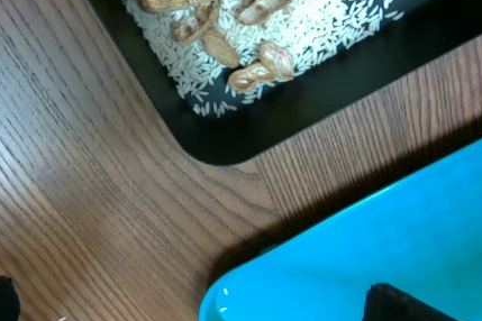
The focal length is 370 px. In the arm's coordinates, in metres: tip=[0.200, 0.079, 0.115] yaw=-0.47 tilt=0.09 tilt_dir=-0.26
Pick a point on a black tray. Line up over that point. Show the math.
Black tray: pixel (462, 8)
Where the gripper would land: (172, 136)
Offset right in the image ~ 0.136 m
Offset up in the image ~ 0.069 m
Image right, in the arm's axes = (cos(yaw), sin(yaw)) = (cos(-0.47), sin(-0.47)) = (0.892, -0.453)
Image up, in the arm's axes = (-sin(yaw), cos(yaw)) = (0.453, 0.892)
Move = offset right * image right + offset up * image up = 0.136 * (0.892, -0.453) + 0.069 * (0.453, 0.892) = (0.153, 0.000) m
Goal = tip + move = (0.200, 0.079) + (0.153, 0.000) = (0.353, 0.079) m
Distance to move = sqrt(0.153**2 + 0.000**2) = 0.153 m
Lined up before moving (within 0.02 m)? 0.153 >= 0.02, so no
